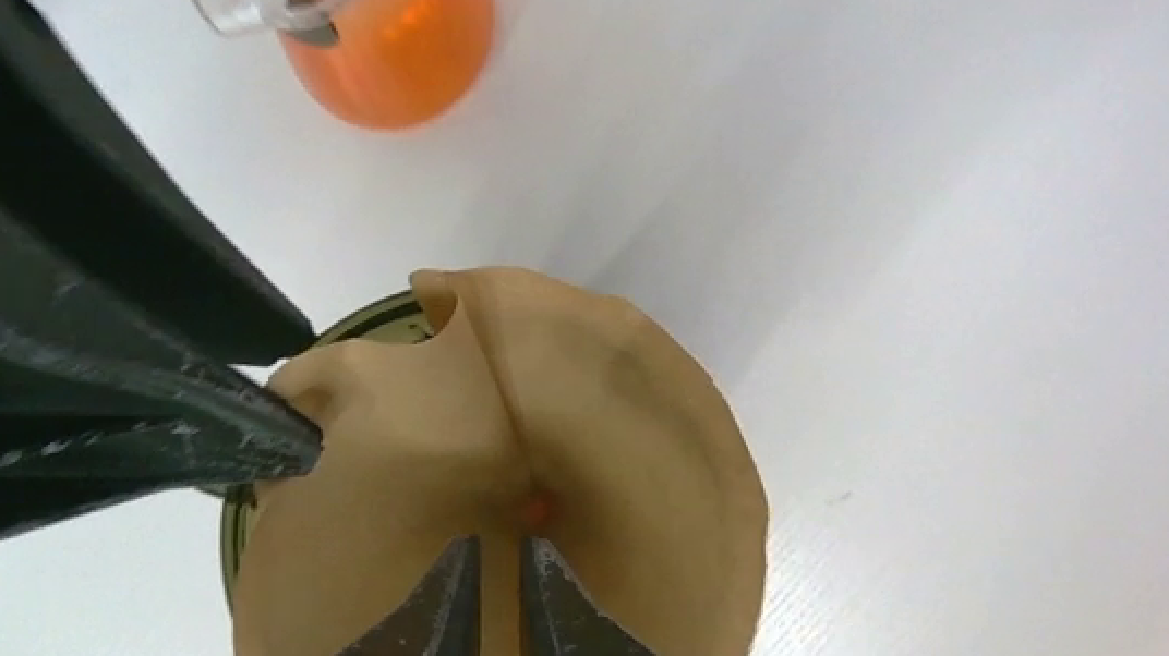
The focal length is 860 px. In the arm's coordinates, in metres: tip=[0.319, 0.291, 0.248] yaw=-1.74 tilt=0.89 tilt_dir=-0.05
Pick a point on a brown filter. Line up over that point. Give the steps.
Brown filter: at (550, 412)
Where the gripper would land: (527, 531)
Gap right in the picture: about 0.007 m
Gap up in the picture: about 0.026 m
Picture right, in the arm's axes = (cos(yaw), sin(yaw)) = (cos(-1.74), sin(-1.74)) = (-0.168, -0.986)
Picture up, in the arm's axes = (-sin(yaw), cos(yaw)) = (0.986, -0.168)
Move = gap right * picture right + gap up * picture up = 0.007 * (-0.168, -0.986) + 0.026 * (0.986, -0.168) = (0.024, -0.011) m
New position = tip + move = (0.319, 0.291) + (0.024, -0.011) = (0.343, 0.280) m
Distance to move = sqrt(0.024^2 + (-0.011)^2) = 0.026 m
Already lined up (within 0.02 m)? 0.026 >= 0.02, so no
